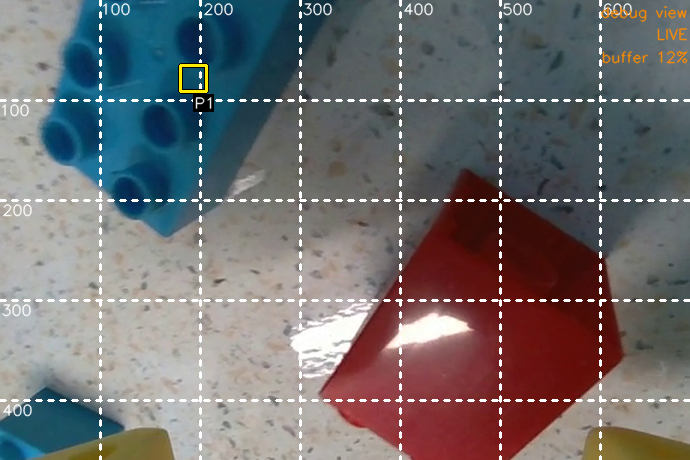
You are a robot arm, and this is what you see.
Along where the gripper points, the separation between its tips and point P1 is 2.2 cm.
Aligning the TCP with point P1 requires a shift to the left.
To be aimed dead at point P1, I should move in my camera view up.
